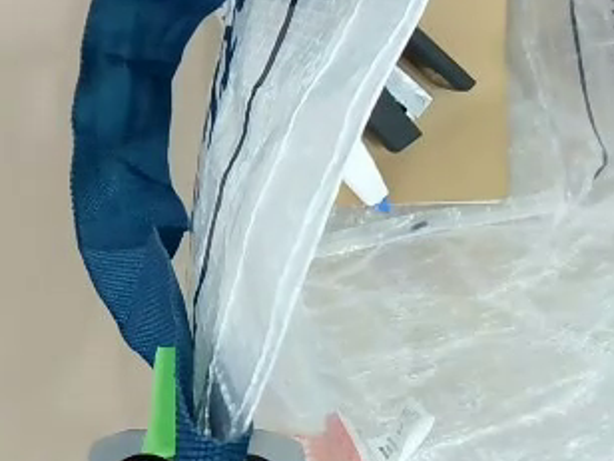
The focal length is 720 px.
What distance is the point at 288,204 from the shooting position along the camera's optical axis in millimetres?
111

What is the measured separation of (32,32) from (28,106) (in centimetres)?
3.0

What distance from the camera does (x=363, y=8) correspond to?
4.11 inches

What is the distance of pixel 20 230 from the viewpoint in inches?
10.98

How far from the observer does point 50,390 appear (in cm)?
29.2

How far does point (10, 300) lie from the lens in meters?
0.28

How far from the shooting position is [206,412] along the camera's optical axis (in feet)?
0.40

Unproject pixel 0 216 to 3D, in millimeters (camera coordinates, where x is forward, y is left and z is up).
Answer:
(276, 125, 5)

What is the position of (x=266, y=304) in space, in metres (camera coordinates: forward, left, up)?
(0.113, 0.006, -0.012)

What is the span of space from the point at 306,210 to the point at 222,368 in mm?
31

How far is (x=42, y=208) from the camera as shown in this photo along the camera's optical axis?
0.28 m

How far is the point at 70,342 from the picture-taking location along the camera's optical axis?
0.29 m

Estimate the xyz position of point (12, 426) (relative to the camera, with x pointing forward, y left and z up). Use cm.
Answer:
(29.0, 12.7, -8.7)

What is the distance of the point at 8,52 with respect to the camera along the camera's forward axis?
0.27 meters
